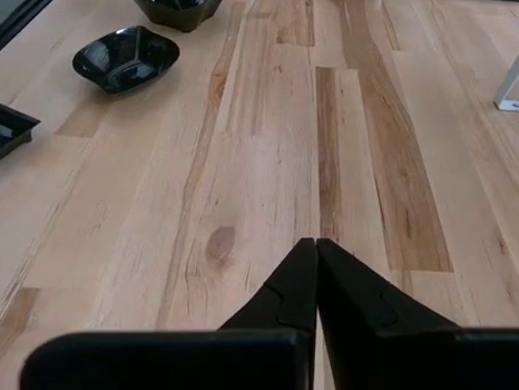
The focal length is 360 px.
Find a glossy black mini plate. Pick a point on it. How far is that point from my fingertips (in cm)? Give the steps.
Where the fingertips would meet: pixel (320, 251), depth ≈ 10.9 cm
Glossy black mini plate: pixel (134, 55), depth ≈ 35.0 cm
Ahead = object depth - fingertip depth = 35.0 - 10.9 = 24.1 cm
Right of the fingertips ≈ -15.8 cm
Down from the fingertips ≈ -15.0 cm
Total distance = sqrt(ahead^2 + right^2 + down^2) = sqrt(24.1^2 + (-15.8)^2 + (-15.0)^2) = 32.5 cm
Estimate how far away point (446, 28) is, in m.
0.460
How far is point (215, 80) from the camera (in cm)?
35.0
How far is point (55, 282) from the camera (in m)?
0.211
